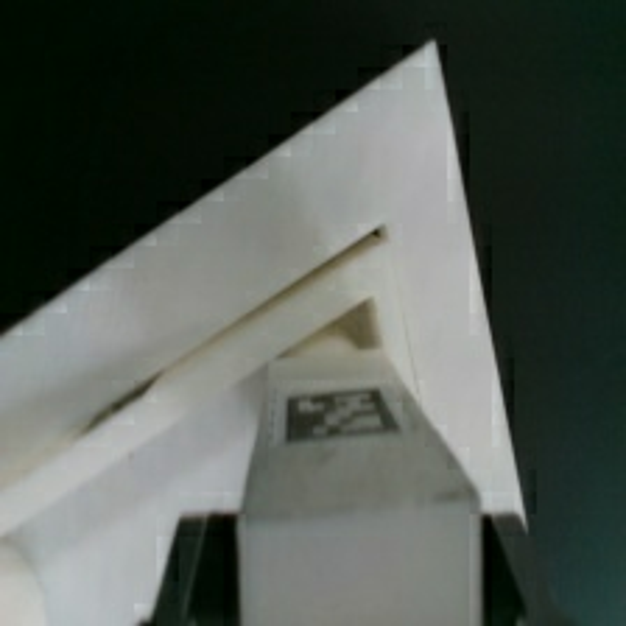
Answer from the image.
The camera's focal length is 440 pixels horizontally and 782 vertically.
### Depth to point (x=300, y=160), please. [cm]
10.9 centimetres

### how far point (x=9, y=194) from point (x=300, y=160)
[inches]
3.9 inches

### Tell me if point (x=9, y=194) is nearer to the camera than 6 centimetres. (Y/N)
N

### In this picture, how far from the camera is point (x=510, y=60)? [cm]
13.4 centimetres

